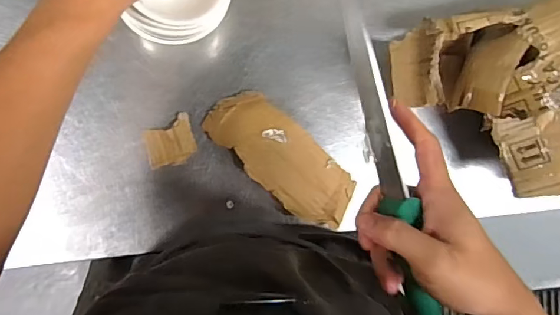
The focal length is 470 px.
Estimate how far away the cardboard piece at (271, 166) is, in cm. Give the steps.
Opposite edges: (218, 101), (344, 214)
Actual size ≈ 18.7 cm
Size in pixels = √((344 - 218)² + (214 - 101)²) = 169 px
Distance = focal length × actual size / size in pixels = 470 × 18.7 / 169 = 52.0 cm
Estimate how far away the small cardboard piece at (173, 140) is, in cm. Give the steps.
Opposite edges: (145, 147), (193, 134)
Actual size ≈ 5.5 cm
Size in pixels = √((193 - 145)² + (147 - 134)²) = 50 px
Distance = focal length × actual size / size in pixels = 470 × 5.5 / 50 = 51.7 cm
